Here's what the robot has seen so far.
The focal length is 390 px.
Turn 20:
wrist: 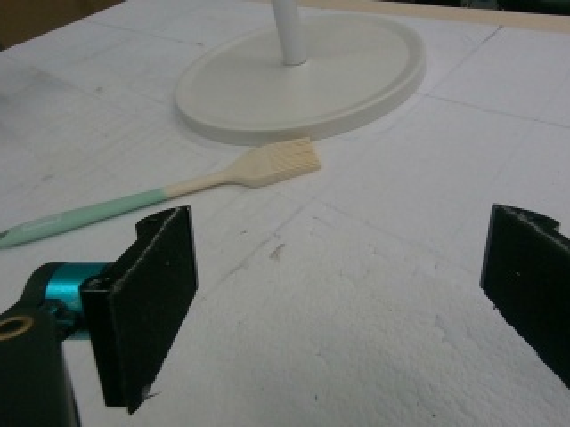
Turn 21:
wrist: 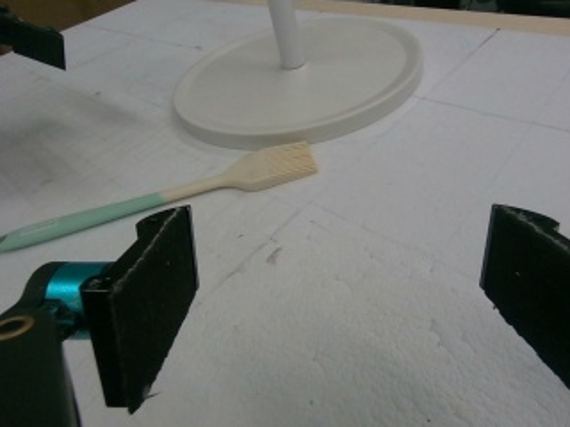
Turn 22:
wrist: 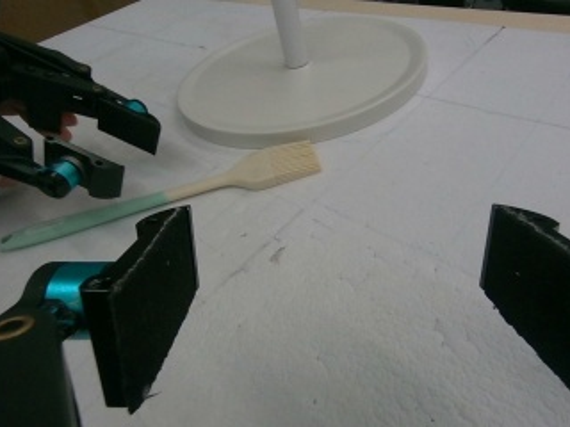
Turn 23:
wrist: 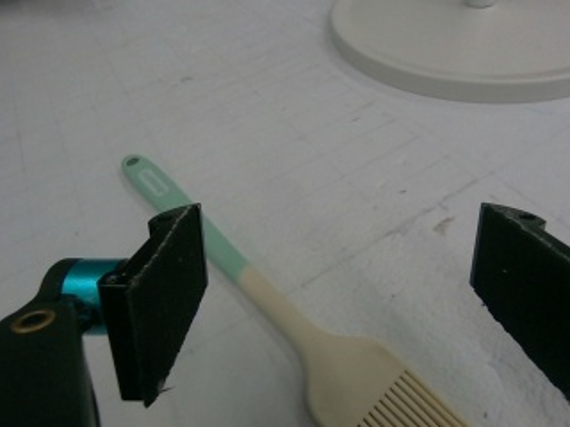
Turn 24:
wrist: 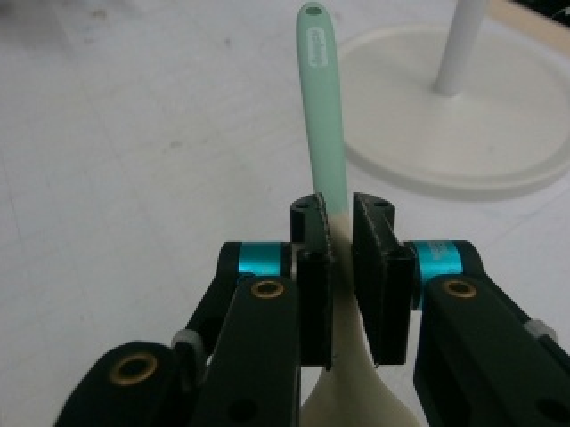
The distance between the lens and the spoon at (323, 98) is 4.8 inches.
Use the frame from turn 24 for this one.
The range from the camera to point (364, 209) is 3.8 inches.
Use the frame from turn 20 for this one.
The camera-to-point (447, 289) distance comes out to 6.2 inches.
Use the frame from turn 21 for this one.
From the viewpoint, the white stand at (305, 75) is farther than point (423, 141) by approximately 2.7 inches.
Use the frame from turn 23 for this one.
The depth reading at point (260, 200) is 7.3 inches.
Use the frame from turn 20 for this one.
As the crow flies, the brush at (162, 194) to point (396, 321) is 6.2 inches.
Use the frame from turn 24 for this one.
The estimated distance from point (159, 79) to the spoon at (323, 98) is 10.3 inches.
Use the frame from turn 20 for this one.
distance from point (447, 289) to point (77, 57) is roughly 20.1 inches
